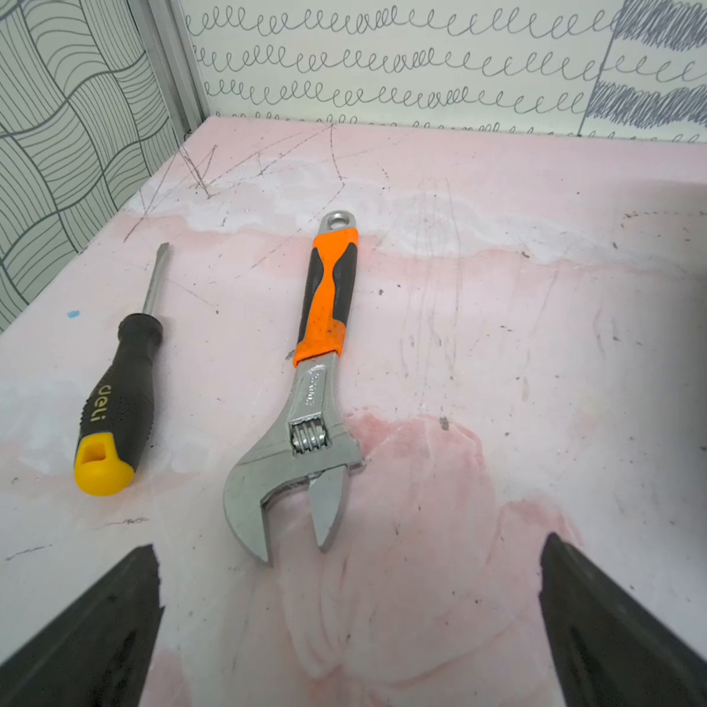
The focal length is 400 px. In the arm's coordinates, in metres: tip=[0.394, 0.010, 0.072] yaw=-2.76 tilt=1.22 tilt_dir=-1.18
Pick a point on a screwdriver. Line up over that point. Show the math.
Screwdriver: pixel (118, 406)
Where the gripper would land: (359, 620)
Offset right in the picture ≈ -0.099 m
Offset up in the picture ≈ 0.069 m
Picture right, in the arm's axes = (cos(yaw), sin(yaw)) = (cos(-2.76), sin(-2.76)) = (-0.928, -0.372)
Picture up, in the arm's axes = (-sin(yaw), cos(yaw)) = (0.372, -0.928)
Move = offset right × picture right + offset up × picture up = -0.099 × (-0.928, -0.372) + 0.069 × (0.372, -0.928) = (0.118, -0.027) m
Target = tip + move = (0.394, 0.010) + (0.118, -0.027) = (0.512, -0.017) m
Length of the move = √(0.118² + (-0.027)²) = 0.121 m
Lined up before the move (within 0.02 m)? 0.121 ≥ 0.02, so no
